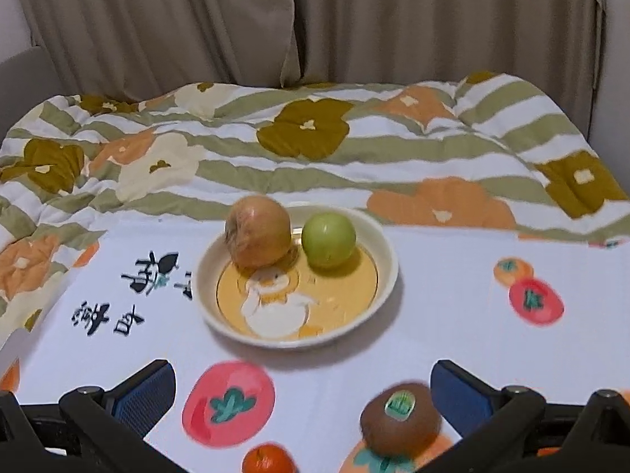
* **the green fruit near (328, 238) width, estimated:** 54 millimetres
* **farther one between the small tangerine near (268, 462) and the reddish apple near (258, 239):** The reddish apple
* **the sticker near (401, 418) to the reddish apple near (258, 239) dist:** 216 millimetres
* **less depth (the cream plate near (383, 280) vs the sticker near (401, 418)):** The sticker
